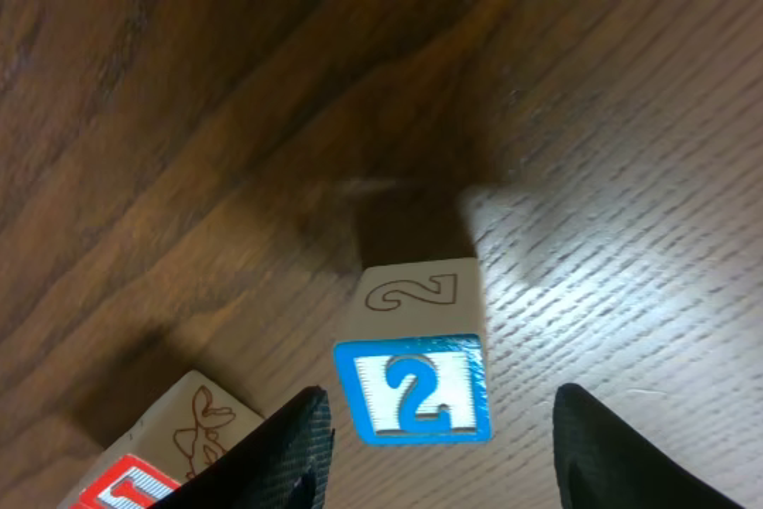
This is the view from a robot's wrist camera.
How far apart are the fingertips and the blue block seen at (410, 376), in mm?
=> 12
